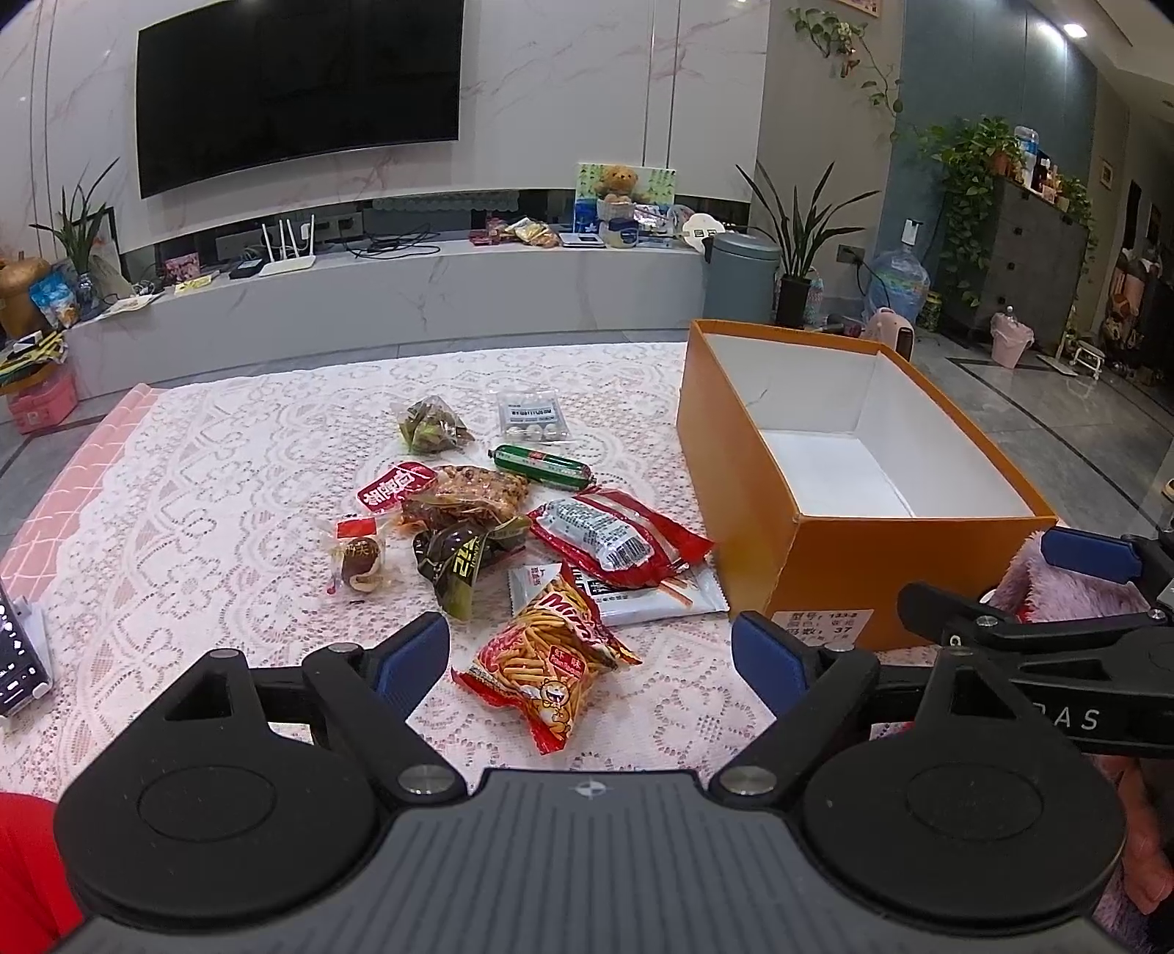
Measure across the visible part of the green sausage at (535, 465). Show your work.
True size ≈ 9.5 cm
Edge pixels: (489, 453), (595, 482)
Size in the image = √((595 − 489)² + (482 − 453)²) = 110 px
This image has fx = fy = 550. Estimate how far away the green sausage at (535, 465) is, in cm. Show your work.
Depth = focal length × true size ÷ size in the image = 550 × 9.5 ÷ 110 = 47.5 cm
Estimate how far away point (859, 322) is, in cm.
220.8
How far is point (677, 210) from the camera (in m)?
1.838
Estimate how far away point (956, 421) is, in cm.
37.9
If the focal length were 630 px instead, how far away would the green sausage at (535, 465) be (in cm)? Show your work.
Depth = focal length × true size ÷ size in the image = 630 × 9.5 ÷ 110 = 54.4 cm
